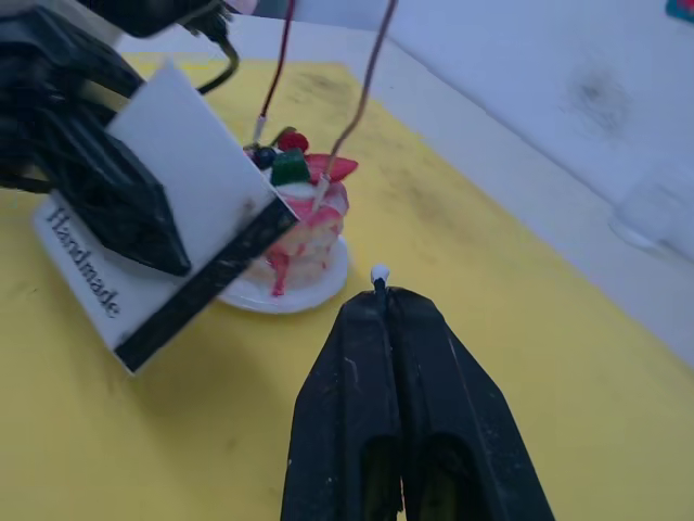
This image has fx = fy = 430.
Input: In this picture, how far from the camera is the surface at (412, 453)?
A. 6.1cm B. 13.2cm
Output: A
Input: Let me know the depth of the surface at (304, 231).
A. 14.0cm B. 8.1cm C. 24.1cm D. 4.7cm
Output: C
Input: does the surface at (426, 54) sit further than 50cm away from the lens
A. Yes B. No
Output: A
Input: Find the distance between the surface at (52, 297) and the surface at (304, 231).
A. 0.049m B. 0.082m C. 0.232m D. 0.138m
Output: D
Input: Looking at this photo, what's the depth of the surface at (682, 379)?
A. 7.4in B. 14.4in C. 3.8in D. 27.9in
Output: B
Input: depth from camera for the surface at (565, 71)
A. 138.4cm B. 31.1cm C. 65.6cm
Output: C
